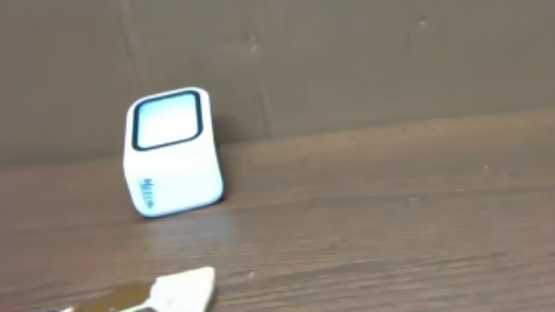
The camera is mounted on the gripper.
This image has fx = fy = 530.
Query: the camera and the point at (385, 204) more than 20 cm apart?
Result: Yes
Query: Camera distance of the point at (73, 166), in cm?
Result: Around 71.7 cm
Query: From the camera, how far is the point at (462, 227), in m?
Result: Around 0.420 m
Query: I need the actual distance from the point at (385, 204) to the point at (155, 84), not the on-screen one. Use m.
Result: Around 0.345 m
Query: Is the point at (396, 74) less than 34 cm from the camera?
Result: No
